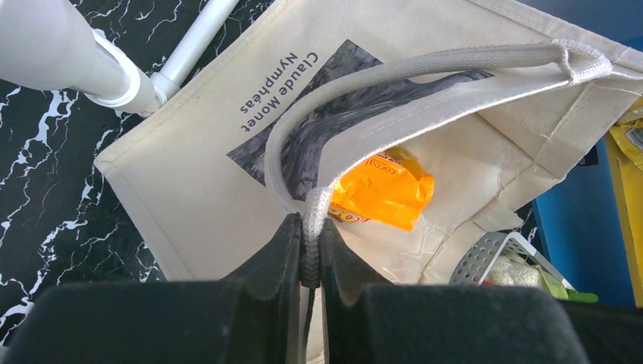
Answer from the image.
Q: how far away is pixel column 363, row 296 from the camera in this shot
A: By my estimate, pixel column 363, row 296 is 1.4 in from the camera.
Q: For this image, determine the depth of pixel column 356, row 198.
A: In camera coordinates, pixel column 356, row 198 has a depth of 11.6 in.
Q: distance from camera to pixel column 386, row 252?
A: Pixel column 386, row 252 appears at a camera distance of 13.8 in.
Q: Report the depth value at pixel column 21, row 102.
A: From the viewpoint of this photo, pixel column 21, row 102 is 12.9 in away.
Q: Pixel column 266, row 312 and pixel column 21, row 102: distance?
A: Measured in 3D, the distance from pixel column 266, row 312 to pixel column 21, row 102 is 16.5 in.
